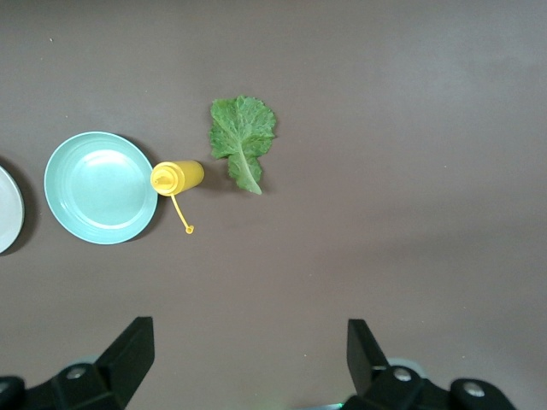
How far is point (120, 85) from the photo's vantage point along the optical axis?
0.567 m

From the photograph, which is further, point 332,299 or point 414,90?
point 332,299

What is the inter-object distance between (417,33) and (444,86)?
0.329ft

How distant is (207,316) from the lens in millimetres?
641

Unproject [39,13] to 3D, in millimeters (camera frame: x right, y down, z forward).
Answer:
(-392, -322, 546)

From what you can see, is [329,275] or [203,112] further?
[329,275]

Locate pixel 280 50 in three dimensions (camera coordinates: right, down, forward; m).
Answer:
(0.009, -0.264, 0.558)

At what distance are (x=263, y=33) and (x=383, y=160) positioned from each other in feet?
0.983

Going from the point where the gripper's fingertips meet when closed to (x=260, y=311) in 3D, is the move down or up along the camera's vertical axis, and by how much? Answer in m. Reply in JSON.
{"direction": "down", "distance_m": 0.143}

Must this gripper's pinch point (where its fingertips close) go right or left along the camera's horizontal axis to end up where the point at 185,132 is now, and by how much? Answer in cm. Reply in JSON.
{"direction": "left", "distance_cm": 14.9}

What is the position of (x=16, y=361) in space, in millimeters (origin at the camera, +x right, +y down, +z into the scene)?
(-517, 311, 656)

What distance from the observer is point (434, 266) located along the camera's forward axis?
624mm

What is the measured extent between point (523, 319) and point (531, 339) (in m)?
0.048

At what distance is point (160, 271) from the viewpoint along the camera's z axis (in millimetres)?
625

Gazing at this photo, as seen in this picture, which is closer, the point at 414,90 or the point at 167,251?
the point at 414,90

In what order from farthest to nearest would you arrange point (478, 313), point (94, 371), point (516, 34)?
point (478, 313) > point (516, 34) > point (94, 371)

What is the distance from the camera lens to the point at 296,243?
0.617 meters

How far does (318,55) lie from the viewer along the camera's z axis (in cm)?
55.9

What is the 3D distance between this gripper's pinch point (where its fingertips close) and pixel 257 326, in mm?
513

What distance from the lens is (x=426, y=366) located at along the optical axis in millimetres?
660

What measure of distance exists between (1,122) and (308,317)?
2.165 ft

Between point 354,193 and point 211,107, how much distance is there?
29.2cm

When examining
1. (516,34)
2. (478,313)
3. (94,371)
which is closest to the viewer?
(94,371)

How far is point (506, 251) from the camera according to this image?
0.620m

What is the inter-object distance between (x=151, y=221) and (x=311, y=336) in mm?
378

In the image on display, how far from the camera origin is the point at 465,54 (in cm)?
55.9

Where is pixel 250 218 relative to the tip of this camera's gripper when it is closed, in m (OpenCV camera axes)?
(-0.035, -0.038, 0.444)
